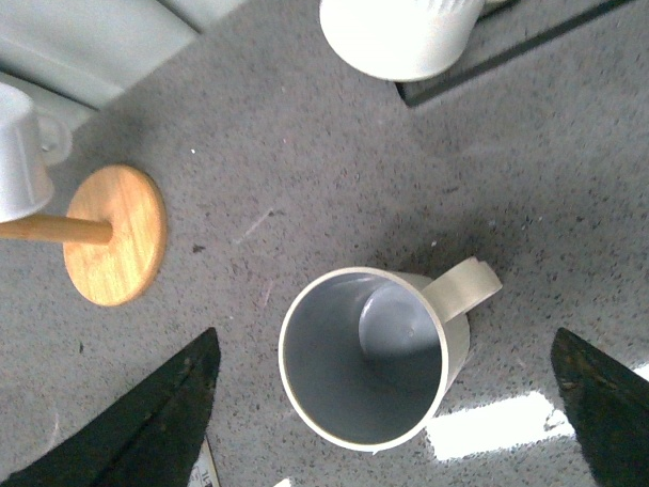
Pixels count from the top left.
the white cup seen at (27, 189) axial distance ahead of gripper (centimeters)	18.3
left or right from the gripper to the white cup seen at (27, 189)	left
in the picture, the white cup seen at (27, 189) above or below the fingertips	above
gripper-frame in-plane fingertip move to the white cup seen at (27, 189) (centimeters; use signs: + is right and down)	(-21.8, 4.0)
